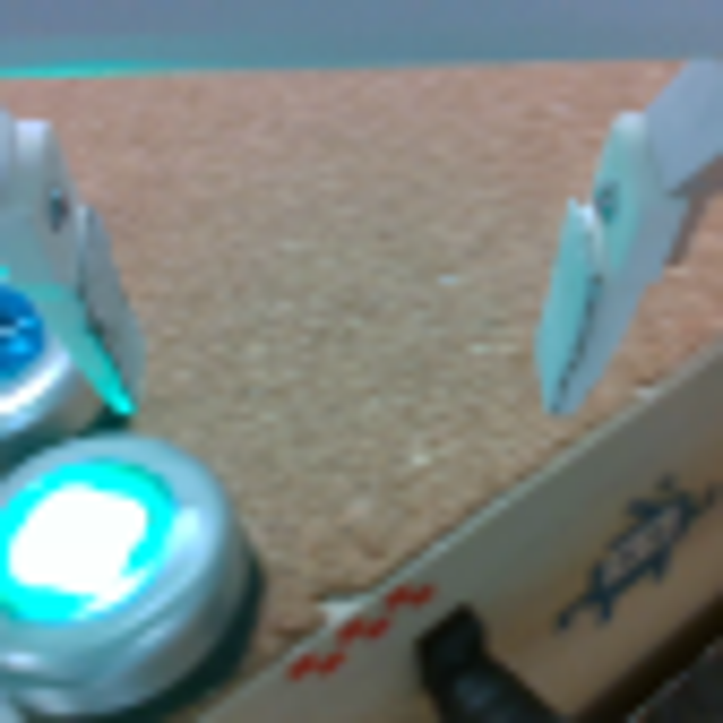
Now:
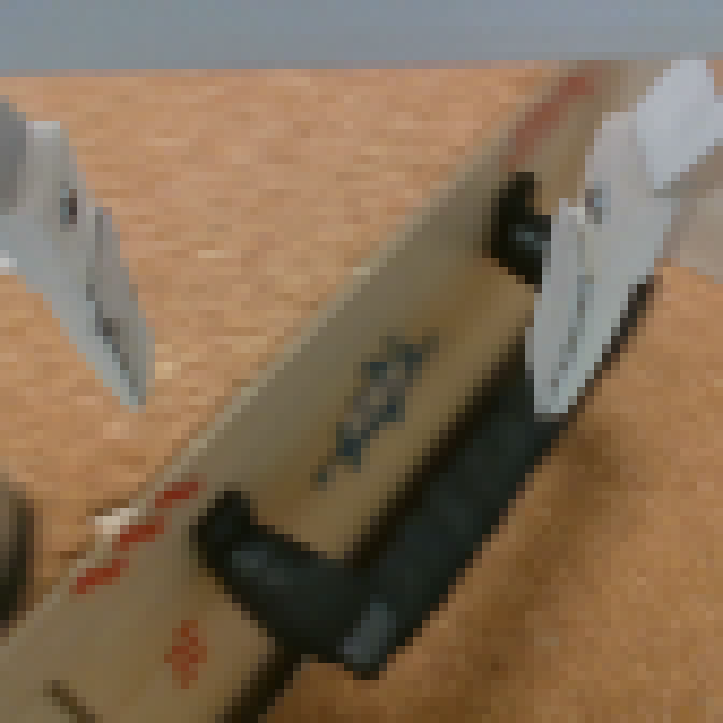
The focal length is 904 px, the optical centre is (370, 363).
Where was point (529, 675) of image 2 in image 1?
out of view
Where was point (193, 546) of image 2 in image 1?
[416, 660]
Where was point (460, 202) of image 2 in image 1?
out of view
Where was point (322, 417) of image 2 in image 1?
[576, 552]
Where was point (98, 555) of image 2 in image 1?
[320, 641]
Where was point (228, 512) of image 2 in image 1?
[458, 631]
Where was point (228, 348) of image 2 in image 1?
[487, 453]
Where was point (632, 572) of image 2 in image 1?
out of view
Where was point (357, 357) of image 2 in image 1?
[625, 492]
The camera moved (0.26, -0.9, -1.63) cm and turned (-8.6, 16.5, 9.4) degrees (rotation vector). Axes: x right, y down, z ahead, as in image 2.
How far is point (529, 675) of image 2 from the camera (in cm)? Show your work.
Same point in image 1: out of view, so can't triangulate
Estimated depth ≈ 44.1 cm
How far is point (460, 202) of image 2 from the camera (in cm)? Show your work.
Same point in image 1: out of view, so can't triangulate
Estimated depth ≈ 35.2 cm
